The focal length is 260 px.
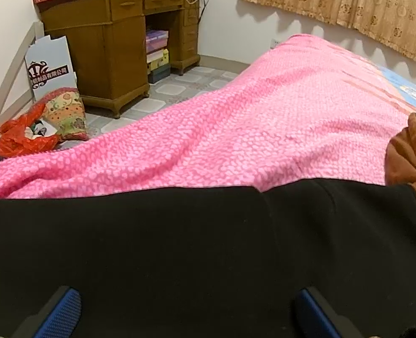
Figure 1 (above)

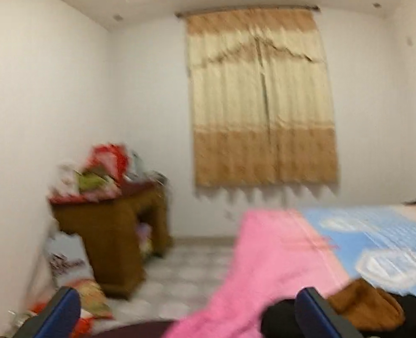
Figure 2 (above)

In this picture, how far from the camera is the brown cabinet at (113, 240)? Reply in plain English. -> 161 centimeters, roughly.
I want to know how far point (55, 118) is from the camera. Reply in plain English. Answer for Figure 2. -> Roughly 172 centimeters from the viewpoint.
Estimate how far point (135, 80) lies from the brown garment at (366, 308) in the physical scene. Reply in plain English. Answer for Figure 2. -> roughly 273 centimeters
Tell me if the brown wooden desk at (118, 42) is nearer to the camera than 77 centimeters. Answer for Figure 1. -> no
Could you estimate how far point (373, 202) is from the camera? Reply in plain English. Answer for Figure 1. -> Estimated at 16 centimeters.
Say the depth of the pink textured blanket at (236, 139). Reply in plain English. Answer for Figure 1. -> Somewhere near 25 centimeters.
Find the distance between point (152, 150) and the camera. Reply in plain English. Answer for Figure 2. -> Close to 263 centimeters.
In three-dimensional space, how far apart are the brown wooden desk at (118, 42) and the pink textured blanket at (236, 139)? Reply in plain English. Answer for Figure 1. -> Just about 124 centimeters.
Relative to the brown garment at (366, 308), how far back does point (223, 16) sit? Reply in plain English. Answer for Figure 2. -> 190 centimeters, approximately.
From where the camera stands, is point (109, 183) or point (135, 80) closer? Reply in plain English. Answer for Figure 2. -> Point (109, 183) is closer to the camera.
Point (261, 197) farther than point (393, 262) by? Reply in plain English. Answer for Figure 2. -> My estimate is 172 centimeters.
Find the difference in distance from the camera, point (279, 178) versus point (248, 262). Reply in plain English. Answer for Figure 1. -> My estimate is 8 centimeters.
